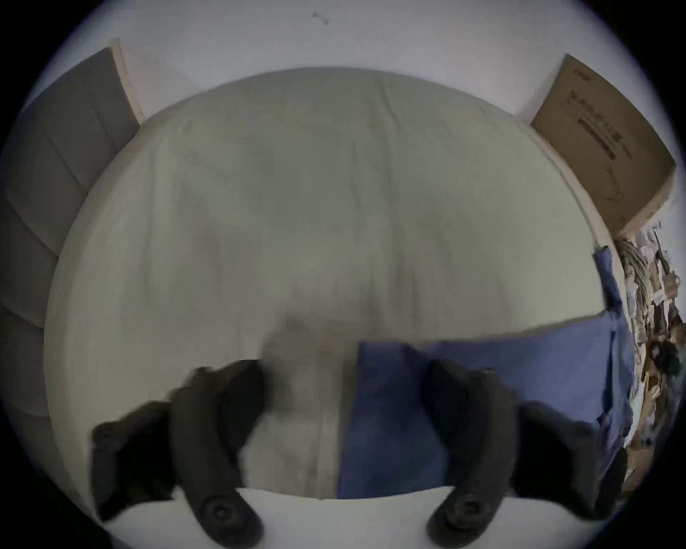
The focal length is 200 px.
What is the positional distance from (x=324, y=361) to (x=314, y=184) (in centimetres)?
12.1

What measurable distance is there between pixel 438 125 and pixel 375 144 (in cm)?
12.8

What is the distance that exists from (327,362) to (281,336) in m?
0.03

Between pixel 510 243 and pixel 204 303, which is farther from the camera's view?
pixel 510 243

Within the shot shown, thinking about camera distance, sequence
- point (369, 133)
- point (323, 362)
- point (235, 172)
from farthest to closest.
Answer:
1. point (369, 133)
2. point (235, 172)
3. point (323, 362)

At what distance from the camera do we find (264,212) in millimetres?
130

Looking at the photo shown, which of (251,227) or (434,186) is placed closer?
(251,227)

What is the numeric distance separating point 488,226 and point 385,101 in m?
0.24

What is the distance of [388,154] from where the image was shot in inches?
6.40

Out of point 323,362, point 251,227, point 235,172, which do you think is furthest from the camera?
point 235,172

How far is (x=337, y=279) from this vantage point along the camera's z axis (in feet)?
0.38

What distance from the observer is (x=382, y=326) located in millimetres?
106

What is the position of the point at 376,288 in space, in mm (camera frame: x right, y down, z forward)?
(19, 8, 113)

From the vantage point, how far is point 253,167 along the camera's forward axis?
150 mm

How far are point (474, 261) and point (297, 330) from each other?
0.12 metres

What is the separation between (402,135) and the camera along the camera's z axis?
0.18 meters

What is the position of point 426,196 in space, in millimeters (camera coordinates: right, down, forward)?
(66, -63, 145)

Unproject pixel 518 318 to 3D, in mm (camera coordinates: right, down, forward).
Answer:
(127, 32, 110)

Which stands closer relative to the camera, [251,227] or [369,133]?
[251,227]

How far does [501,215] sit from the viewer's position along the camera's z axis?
0.481 ft

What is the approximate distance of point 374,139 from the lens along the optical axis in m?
0.17

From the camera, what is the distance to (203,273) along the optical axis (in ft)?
0.36

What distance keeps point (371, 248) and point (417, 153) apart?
12.7cm
